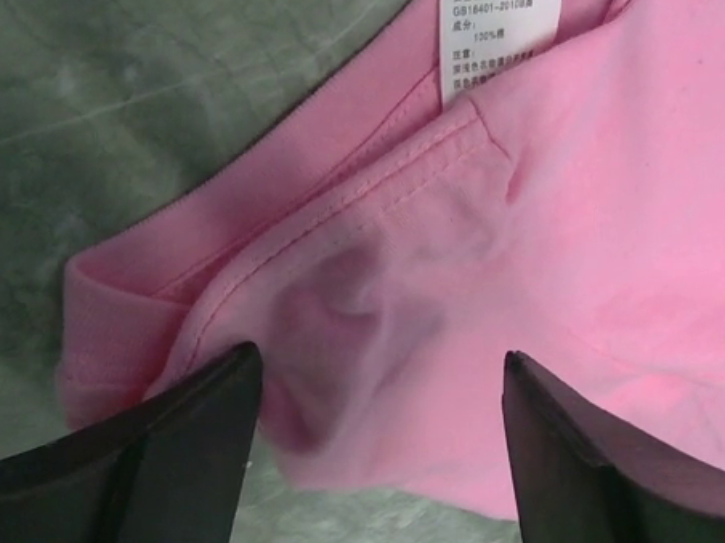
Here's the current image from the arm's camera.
Of the two, point 207,370 and point 568,313, which one is farther back?
point 568,313
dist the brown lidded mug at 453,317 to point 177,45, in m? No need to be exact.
Can't see any brown lidded mug
In terms of distance from the camera, does point 440,124 exceed point 271,466? (Y/N)
N
Check whether the camera can see a pink hem. (Y/N)
Y
